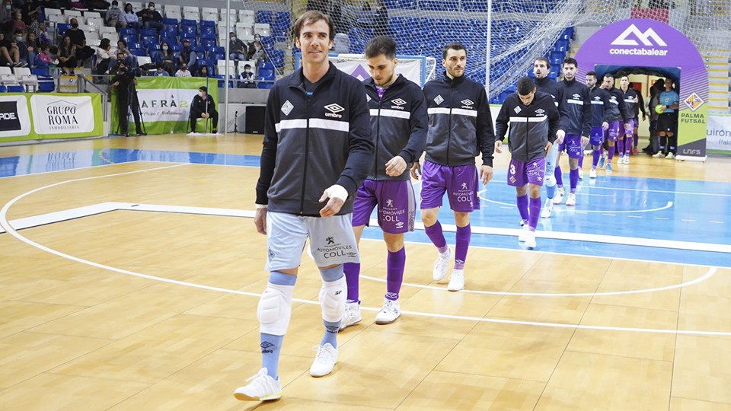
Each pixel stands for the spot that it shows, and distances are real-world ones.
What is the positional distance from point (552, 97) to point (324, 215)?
239 inches

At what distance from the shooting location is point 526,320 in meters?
6.16

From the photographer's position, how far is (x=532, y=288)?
721cm

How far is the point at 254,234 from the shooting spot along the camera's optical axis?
949cm

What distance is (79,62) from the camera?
2370 centimetres

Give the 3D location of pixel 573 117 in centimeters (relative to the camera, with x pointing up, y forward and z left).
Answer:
(133, 1262, -316)

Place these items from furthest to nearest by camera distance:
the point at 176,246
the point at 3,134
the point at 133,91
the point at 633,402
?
the point at 133,91 > the point at 3,134 > the point at 176,246 > the point at 633,402

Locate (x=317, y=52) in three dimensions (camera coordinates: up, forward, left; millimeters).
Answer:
(805, 4387, 251)

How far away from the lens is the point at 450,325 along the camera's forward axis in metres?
6.01

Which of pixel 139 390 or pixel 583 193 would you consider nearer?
pixel 139 390

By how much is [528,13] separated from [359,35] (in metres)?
4.87

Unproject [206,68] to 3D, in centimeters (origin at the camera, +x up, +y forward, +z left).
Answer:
(428, 2591, 495)

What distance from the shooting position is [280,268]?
440 centimetres

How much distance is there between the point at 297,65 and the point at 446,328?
53.8ft

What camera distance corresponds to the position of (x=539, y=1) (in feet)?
75.1

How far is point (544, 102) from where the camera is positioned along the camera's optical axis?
380 inches

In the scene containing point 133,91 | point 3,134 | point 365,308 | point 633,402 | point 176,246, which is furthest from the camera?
point 133,91

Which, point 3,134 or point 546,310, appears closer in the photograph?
point 546,310

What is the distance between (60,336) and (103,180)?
8886 mm

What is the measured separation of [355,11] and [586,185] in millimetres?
11182

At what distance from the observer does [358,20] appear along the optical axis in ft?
79.2

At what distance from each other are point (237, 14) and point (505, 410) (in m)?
26.4
